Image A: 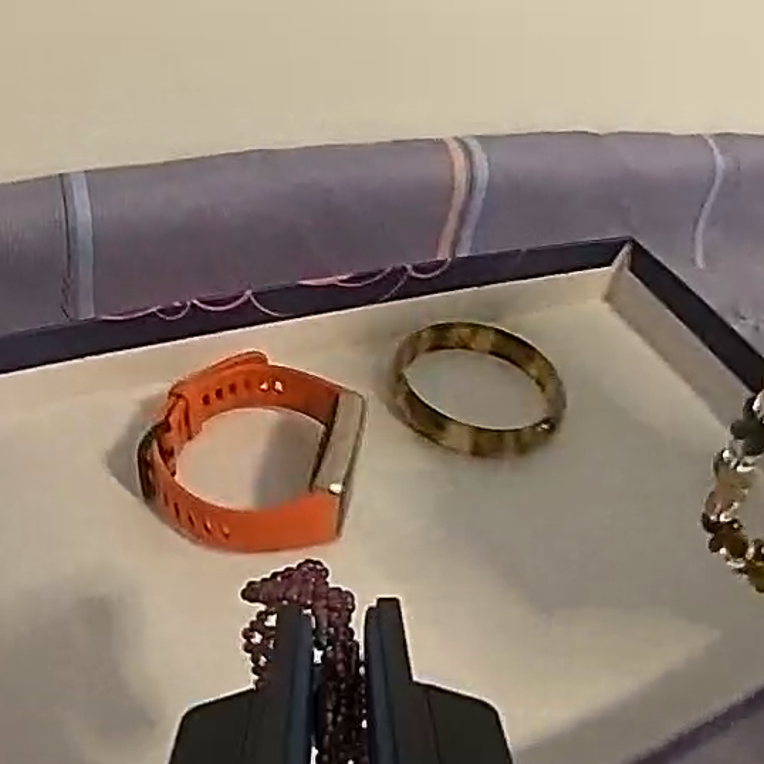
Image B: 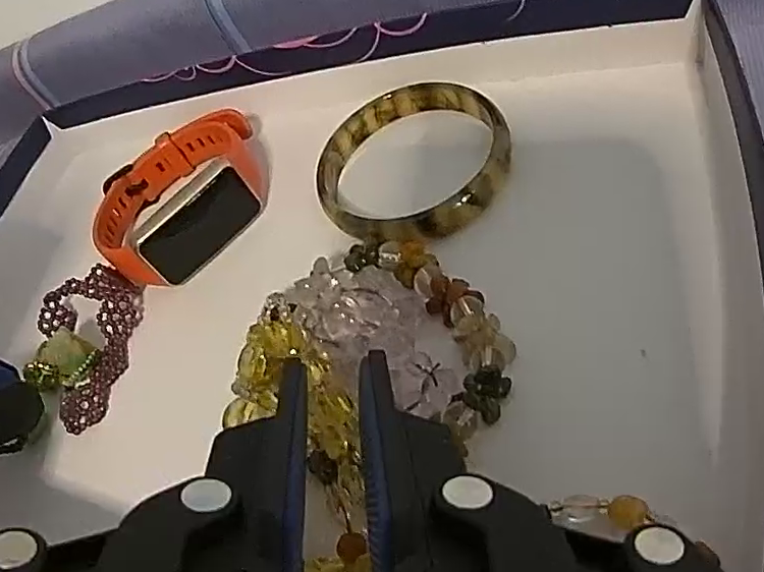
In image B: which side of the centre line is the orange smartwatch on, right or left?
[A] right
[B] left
B
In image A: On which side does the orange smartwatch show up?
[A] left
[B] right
A
